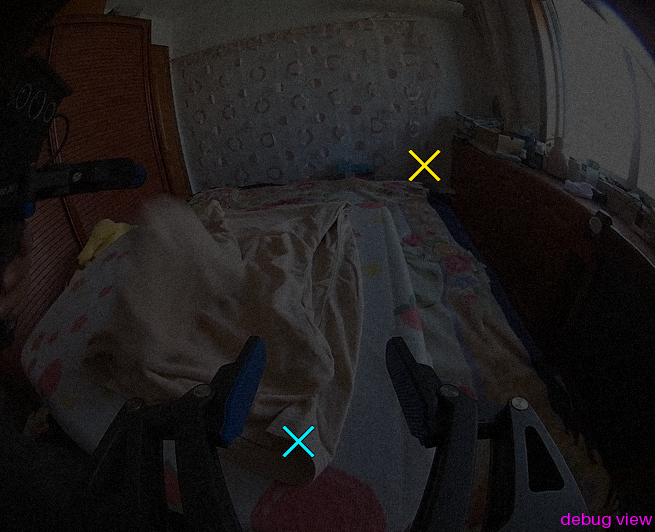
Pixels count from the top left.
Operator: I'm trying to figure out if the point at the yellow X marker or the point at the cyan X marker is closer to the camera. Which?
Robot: the point at the cyan X marker
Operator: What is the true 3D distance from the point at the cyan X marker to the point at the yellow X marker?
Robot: around 224.8 cm
